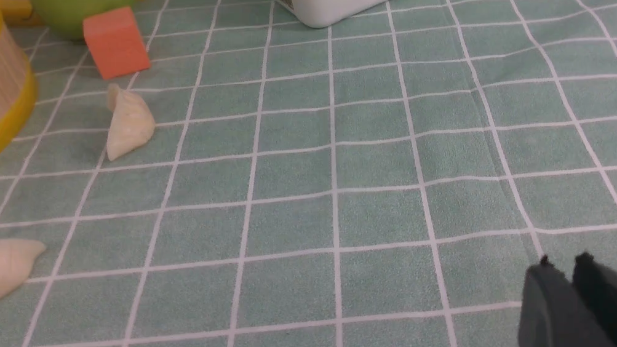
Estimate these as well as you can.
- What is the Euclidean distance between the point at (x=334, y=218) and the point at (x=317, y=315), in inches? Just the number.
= 2.2
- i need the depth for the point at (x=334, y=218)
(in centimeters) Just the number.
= 28.0
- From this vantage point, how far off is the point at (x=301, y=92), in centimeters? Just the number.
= 36.3
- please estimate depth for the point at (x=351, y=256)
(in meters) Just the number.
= 0.261
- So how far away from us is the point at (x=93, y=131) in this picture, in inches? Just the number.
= 14.5
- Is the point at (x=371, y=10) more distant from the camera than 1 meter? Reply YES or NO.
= NO
